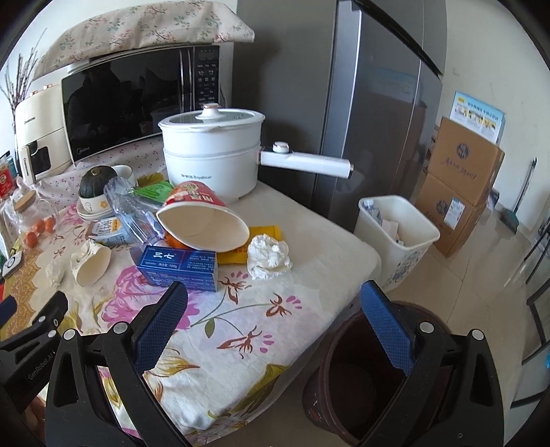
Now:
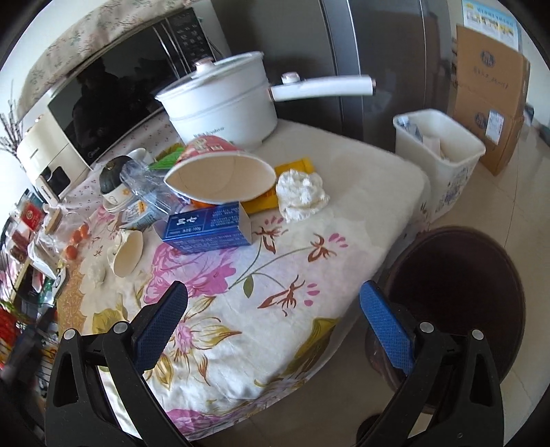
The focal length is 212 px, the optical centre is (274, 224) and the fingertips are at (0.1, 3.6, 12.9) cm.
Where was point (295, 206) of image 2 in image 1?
[262, 267]
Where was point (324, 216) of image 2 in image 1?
[285, 279]
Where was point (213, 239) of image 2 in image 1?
[185, 279]
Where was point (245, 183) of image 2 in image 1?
[219, 234]
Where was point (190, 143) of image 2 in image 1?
[181, 184]
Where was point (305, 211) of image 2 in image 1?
[270, 272]
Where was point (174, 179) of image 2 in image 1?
[164, 216]
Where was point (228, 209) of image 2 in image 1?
[205, 256]
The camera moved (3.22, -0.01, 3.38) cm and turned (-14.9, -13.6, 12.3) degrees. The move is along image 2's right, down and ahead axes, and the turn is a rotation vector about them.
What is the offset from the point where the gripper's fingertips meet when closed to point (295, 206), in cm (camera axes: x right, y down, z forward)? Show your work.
Same point in image 1: (262, 267)
Lens distortion: small
Without the rotation = (262, 267) rotated by (14.9, 13.6, -12.3) degrees = (316, 208)
Disparity in x = 316 - 295 = 21 px
Pixels from centre = 316 - 274 = 42 px
Depth = (focal length * move right - pixels from centre * move ahead) / disparity = (212 * 3.22 - 42 * 3.38) / 21 = (682.64 - 141.96) / 21 = 540.68 / 21 = 25.7 cm
Right of the camera = (x - centre x) * depth / focal length = (295 - 274) * 25.7 / 212 = 2.5 cm
Down from the camera = (y - centre y) * depth / focal length = (206 - 224) * 25.7 / 212 = -2.2 cm
Offset = (right, down, depth) - fingertips = (2.5, -2.2, 25.7) - (0.1, 3.6, 12.9) = (2.4, -5.8, 12.8) cm
Between the fingers? no
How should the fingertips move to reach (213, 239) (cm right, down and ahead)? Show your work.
Same point in image 1: (185, 279)
Lens distortion: too large to triangulate
Depth ≈ 24.6 cm
Right of the camera ≈ -7.3 cm
Down from the camera ≈ 1.8 cm
Offset = (right, down, depth) - fingertips = (-7.3, 1.8, 24.6) - (0.1, 3.6, 12.9) = (-7.4, -1.8, 11.7) cm
Between the fingers? no
